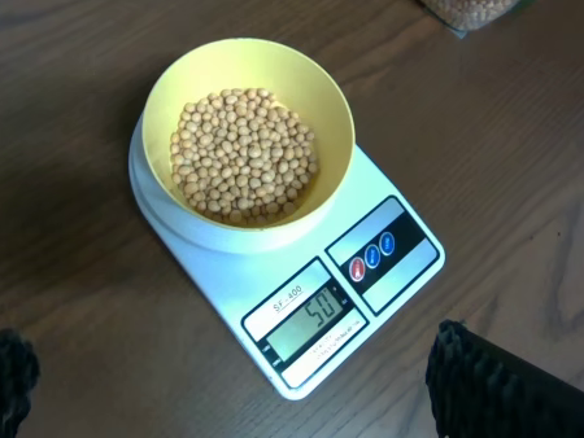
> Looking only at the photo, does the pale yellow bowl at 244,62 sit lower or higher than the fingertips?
Higher.
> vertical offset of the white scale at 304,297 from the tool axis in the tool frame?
10.0 centimetres down.
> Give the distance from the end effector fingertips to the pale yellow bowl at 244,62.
21.3 centimetres.
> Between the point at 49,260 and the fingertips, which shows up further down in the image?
The fingertips.
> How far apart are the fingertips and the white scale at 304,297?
18.3 centimetres.
